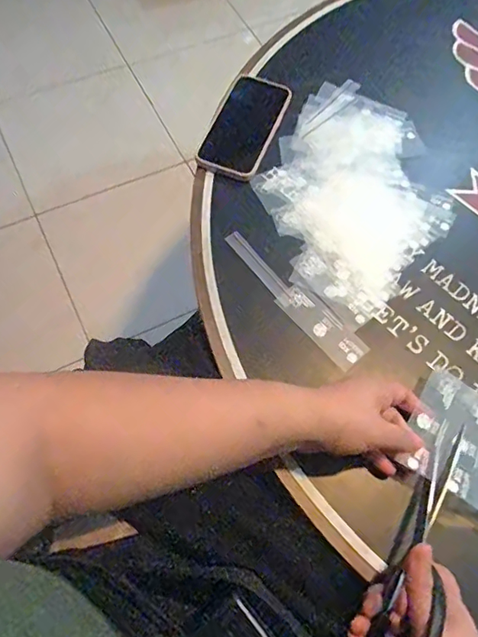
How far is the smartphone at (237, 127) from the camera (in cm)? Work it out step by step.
Edge pixels: (265, 79), (221, 175)
True span across the view ~ 12.6 cm
Span in the image = sqrt((265 - 221)**2 + (175 - 79)**2) = 106 px
Focal length ~ 490 px
Distance from the camera = focal length * true span / span in the image = 490 * 12.6 / 106 = 58.2 cm
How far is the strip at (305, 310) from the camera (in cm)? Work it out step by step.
Edge pixels: (229, 234), (357, 361)
True span across the view ~ 18.9 cm
Span in the image = sqrt((357 - 229)**2 + (361 - 234)**2) = 180 px
Distance from the camera = focal length * true span / span in the image = 490 * 18.9 / 180 = 51.5 cm
